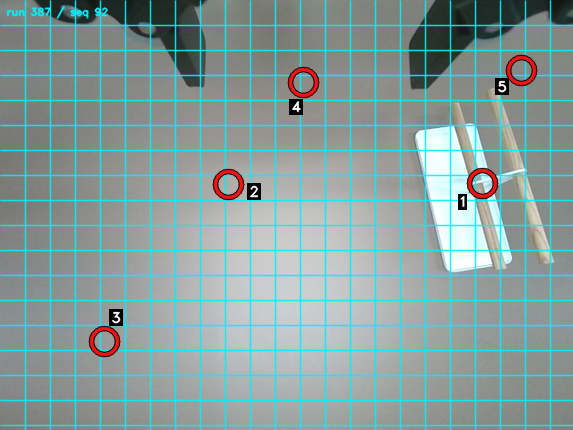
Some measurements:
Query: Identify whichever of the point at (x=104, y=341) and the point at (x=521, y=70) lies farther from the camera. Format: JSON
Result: {"result": "point at (x=521, y=70)"}
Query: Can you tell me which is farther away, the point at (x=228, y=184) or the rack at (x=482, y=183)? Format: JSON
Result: {"result": "point at (x=228, y=184)"}
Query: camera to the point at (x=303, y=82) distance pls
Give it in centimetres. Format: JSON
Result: {"result_cm": 60.9}
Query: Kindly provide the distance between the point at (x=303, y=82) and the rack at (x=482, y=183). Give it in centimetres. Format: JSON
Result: {"result_cm": 33.1}
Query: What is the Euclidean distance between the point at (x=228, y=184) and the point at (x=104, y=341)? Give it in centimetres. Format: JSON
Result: {"result_cm": 30.8}
